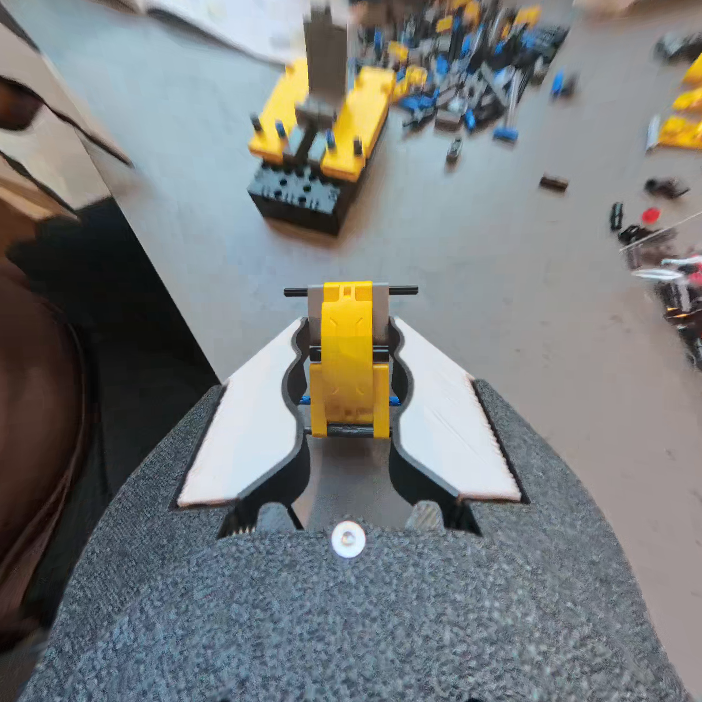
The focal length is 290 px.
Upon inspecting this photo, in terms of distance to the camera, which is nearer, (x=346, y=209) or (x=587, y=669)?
(x=587, y=669)

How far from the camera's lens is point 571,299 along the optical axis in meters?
0.171

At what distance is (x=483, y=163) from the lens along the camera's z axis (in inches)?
7.74

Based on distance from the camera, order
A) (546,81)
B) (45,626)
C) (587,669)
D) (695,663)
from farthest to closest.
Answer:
1. (45,626)
2. (546,81)
3. (695,663)
4. (587,669)

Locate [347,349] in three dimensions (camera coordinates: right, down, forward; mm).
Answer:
(-1, -1, 136)

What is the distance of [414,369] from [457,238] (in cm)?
12.5

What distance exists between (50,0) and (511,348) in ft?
1.670

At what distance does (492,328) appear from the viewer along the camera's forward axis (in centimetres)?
17.2

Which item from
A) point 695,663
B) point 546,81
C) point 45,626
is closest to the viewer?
point 695,663

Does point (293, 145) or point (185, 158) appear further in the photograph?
point (185, 158)

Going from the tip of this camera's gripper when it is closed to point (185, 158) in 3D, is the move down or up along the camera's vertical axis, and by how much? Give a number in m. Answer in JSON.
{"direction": "up", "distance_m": 0.131}

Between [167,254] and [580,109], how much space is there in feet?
0.976

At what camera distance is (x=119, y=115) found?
23.7 centimetres

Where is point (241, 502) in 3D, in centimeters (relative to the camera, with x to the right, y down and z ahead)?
(-2.3, 3.2, 6.2)

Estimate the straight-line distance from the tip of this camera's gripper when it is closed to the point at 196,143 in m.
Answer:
0.197

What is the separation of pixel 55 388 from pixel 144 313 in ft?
0.331

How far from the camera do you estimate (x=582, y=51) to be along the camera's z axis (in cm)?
20.9

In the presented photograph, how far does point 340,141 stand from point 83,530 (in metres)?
0.354

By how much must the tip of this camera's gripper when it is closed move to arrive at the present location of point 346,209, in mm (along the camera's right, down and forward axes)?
(-3, -79, 42)

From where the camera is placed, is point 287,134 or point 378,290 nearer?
point 378,290

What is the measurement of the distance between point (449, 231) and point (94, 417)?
337mm

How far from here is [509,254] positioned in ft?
0.594

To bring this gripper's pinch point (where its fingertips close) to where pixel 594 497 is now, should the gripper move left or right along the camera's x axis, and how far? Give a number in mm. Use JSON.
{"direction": "right", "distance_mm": 124}

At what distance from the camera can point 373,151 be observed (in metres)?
0.207

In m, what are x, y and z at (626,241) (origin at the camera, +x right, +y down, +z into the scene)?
(0.163, -0.065, 0.174)

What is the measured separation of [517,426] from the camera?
79 mm

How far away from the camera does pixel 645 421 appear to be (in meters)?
0.154
